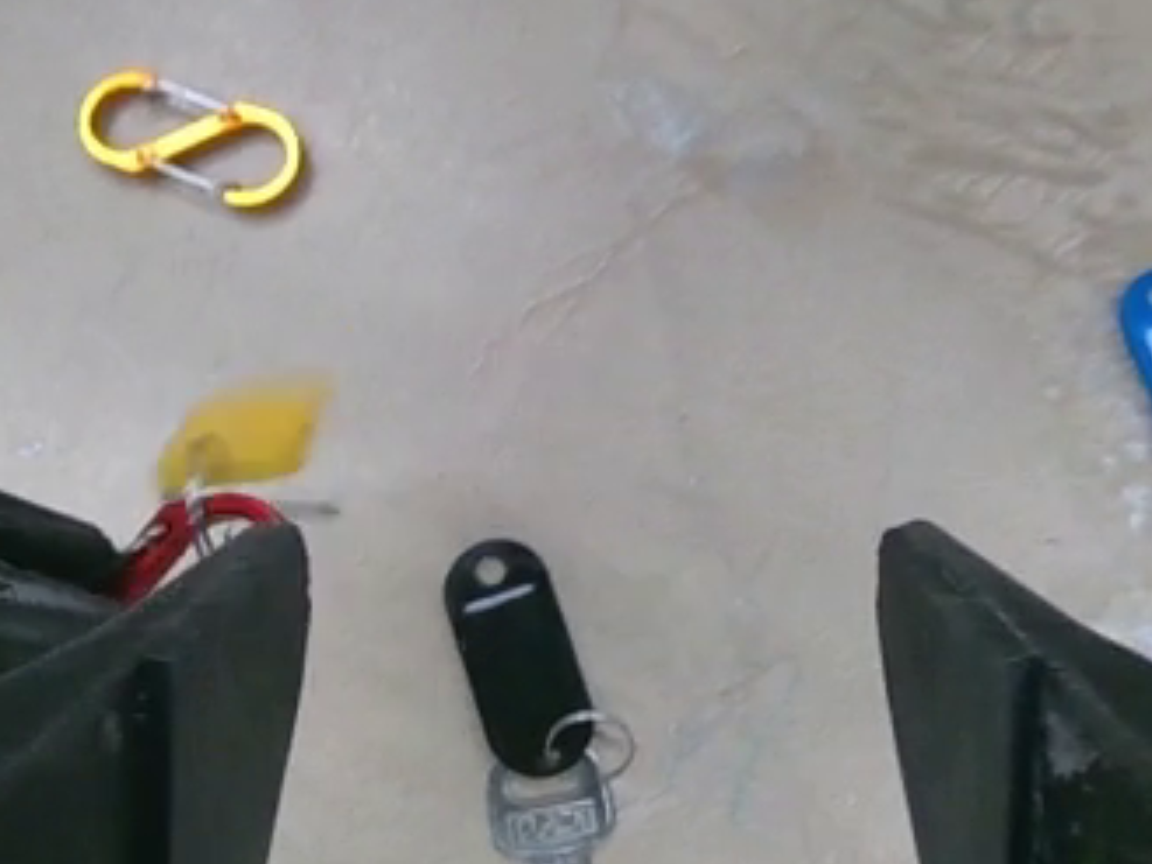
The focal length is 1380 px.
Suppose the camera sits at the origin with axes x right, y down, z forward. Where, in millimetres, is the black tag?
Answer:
(-15, 55, 275)
